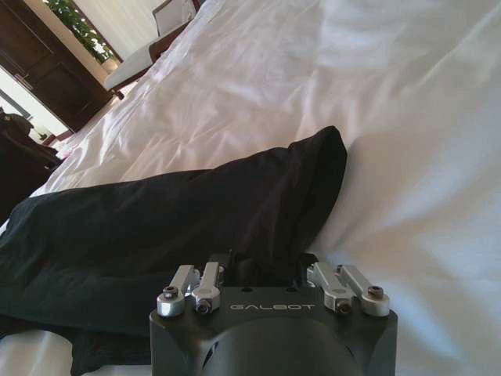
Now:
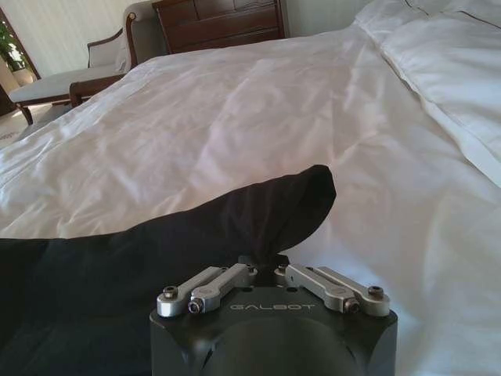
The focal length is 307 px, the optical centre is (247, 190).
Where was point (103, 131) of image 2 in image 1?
[195, 58]
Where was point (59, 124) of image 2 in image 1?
[150, 74]
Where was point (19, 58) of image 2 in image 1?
[102, 50]
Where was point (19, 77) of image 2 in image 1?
[107, 67]
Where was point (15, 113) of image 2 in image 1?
[112, 100]
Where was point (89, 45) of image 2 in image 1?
[154, 12]
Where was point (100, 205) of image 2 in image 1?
[218, 120]
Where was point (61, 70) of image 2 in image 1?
[137, 46]
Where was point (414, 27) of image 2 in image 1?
out of view
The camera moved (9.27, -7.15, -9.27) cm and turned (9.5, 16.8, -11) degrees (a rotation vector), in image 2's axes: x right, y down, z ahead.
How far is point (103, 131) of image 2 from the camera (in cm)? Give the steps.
In image 1: (195, 58)
Lens distortion: small
With the camera's turn undone = (195, 58) rotated by (-9.5, -16.8, 11) degrees = (125, 90)
Parallax in y = 90 - 131 = -41 px
Pixels from centre = 90 - 190 = -100 px
Depth = (focal length * move down - pixels from centre * move ahead) / parallax = (307 * (-7.15) - (-100) * (-9.27)) / (-41) = (-2195.05 - 927) / (-41) = -3122.05 / (-41) = 76.1 cm
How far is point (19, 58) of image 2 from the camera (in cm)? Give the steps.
In image 1: (102, 50)
Lens distortion: small
With the camera's turn undone = (102, 50) rotated by (-9.5, -16.8, 11) degrees = (19, 51)
Parallax in y = 51 - 58 = -7 px, too small to triangulate
Depth by eye: about 449.6 cm
